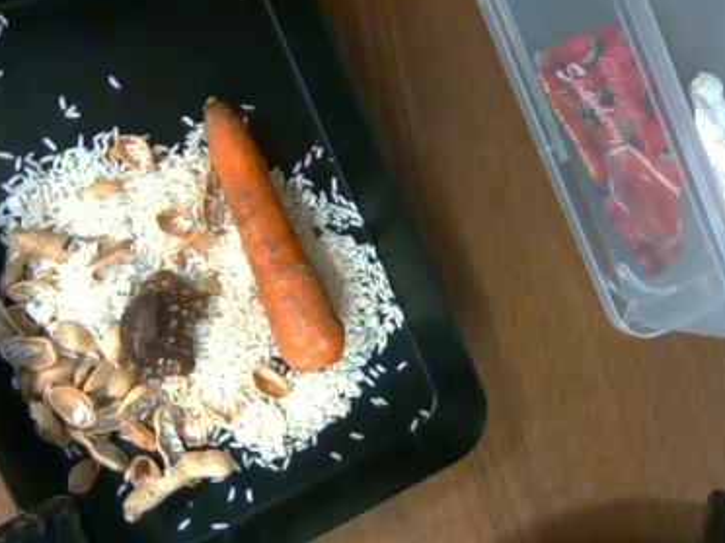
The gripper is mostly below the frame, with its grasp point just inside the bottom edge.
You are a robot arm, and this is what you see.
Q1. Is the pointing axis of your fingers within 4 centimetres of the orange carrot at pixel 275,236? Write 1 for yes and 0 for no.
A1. 0

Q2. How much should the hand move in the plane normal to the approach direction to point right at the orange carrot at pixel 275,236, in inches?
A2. left by 2.1 inches, down by 0.8 inches

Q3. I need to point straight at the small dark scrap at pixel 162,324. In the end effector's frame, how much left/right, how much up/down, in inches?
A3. left by 3.9 inches, down by 2.1 inches

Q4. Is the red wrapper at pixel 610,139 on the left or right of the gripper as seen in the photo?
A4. right

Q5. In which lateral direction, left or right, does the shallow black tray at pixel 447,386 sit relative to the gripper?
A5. right

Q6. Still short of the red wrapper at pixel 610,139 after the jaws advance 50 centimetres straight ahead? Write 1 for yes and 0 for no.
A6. 0

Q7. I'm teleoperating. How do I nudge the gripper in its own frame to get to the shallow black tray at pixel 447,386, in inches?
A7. right by 1.0 inches, down by 4.0 inches, forward by 7.7 inches

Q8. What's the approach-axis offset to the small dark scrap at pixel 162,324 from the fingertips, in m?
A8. about 0.169 metres

